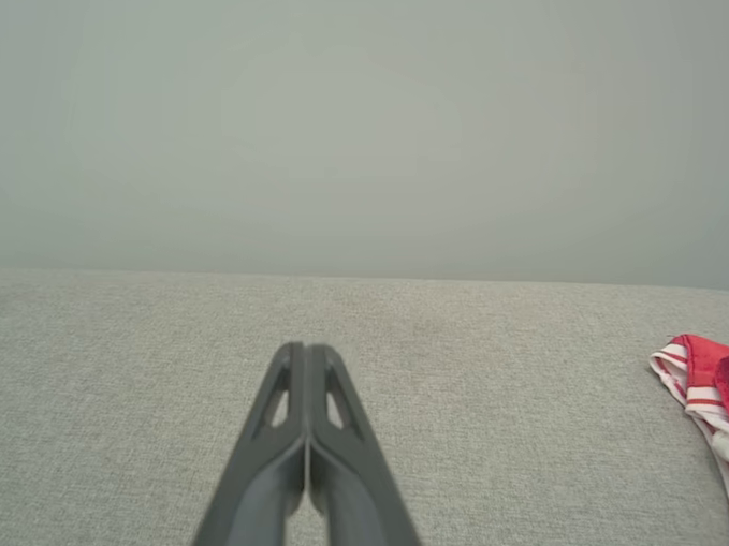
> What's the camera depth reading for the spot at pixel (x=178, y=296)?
42.5 cm
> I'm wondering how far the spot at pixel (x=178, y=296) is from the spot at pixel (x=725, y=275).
61.4 cm
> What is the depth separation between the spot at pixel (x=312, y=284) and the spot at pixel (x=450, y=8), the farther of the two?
9.3 cm
